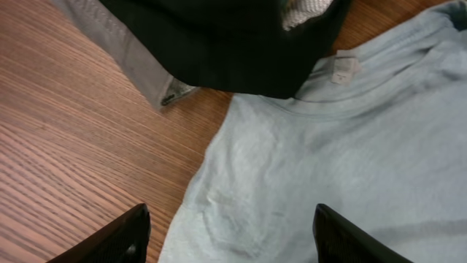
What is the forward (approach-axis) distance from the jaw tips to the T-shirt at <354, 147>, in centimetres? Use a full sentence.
To be level with the T-shirt at <354, 147>, the gripper must still advance 13.1 cm.
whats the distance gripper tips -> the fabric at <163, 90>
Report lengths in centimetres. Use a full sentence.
The fabric at <163, 90> sits 10.0 cm from the gripper's fingertips.
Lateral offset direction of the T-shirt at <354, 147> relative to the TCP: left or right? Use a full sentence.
Relative to my fingers, the T-shirt at <354, 147> is on my right.
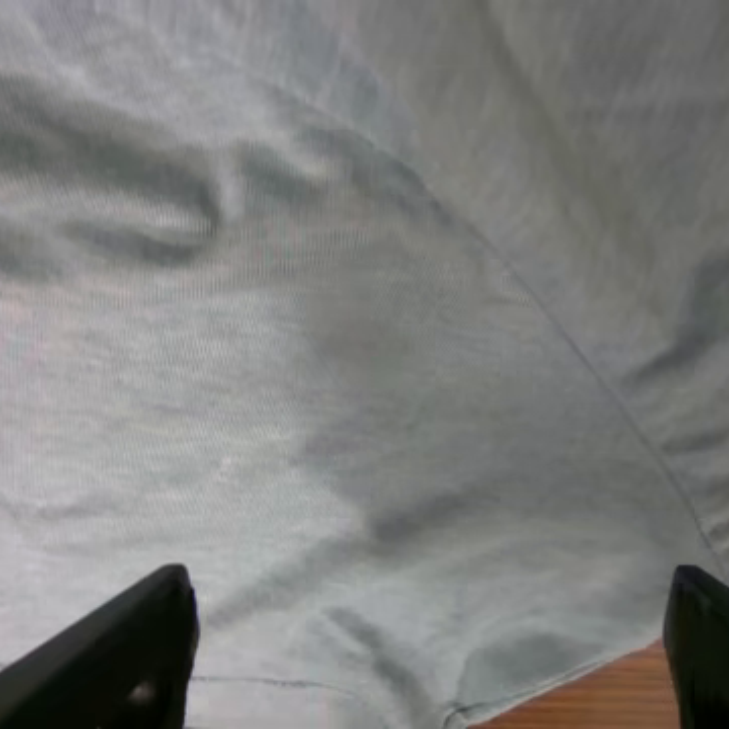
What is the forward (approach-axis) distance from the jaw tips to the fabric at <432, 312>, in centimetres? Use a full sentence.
To be level with the fabric at <432, 312>, the gripper must still advance 3.9 cm.
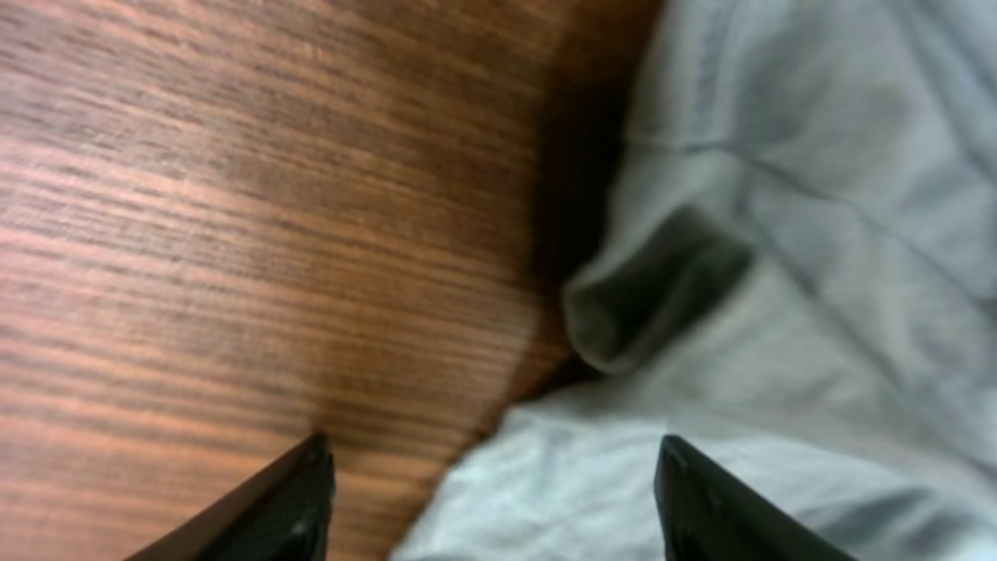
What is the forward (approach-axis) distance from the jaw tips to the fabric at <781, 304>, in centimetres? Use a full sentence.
To be level with the fabric at <781, 304>, the gripper must still advance 0.7 cm.
